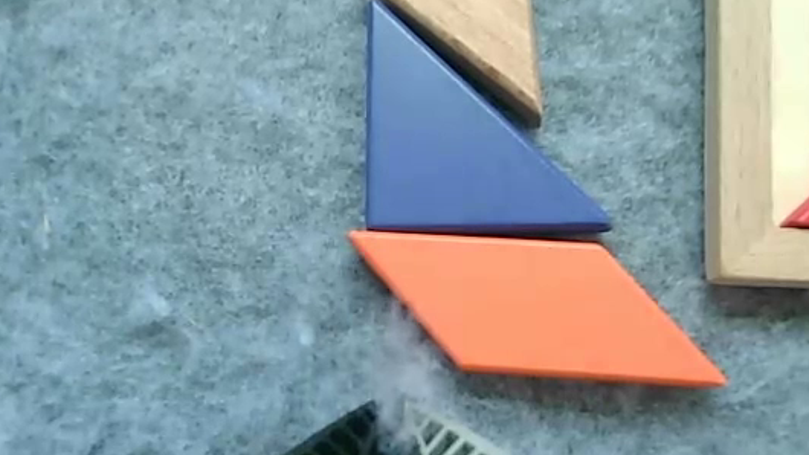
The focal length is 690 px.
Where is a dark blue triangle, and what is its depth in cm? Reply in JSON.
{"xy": [446, 148], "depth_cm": 13.1}
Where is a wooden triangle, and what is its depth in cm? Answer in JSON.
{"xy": [469, 11], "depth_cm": 13.3}
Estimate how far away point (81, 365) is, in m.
0.14
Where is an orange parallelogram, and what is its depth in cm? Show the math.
Pixel: (538, 309)
Endpoints: (532, 376), (542, 240)
Size in the image = sqrt((542 - 532)^2 + (376 - 240)^2) = 136 px
Real size: about 2.5 cm
Distance = focal length * real size / size in the image = 690 * 2.5 / 136 = 12.7 cm
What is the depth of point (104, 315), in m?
0.14
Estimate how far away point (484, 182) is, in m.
0.13
